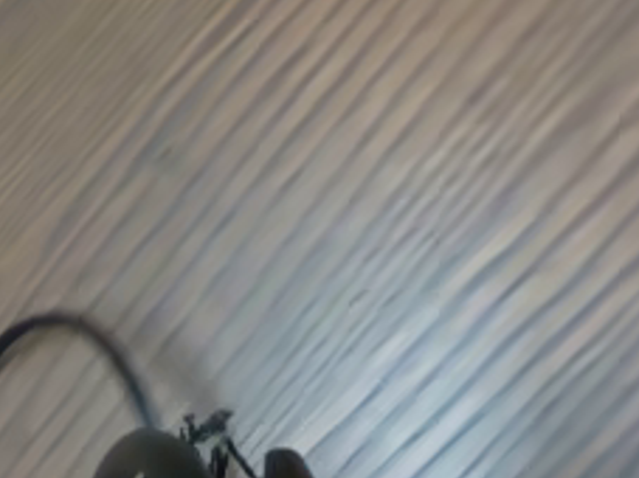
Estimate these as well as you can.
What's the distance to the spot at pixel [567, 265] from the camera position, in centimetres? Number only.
27.7

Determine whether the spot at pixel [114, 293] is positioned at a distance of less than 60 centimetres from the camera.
yes

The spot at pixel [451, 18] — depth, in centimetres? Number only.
30.4

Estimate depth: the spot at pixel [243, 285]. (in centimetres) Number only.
30.1

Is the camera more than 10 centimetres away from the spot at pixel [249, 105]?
yes

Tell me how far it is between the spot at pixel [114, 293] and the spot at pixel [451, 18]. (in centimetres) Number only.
14.7

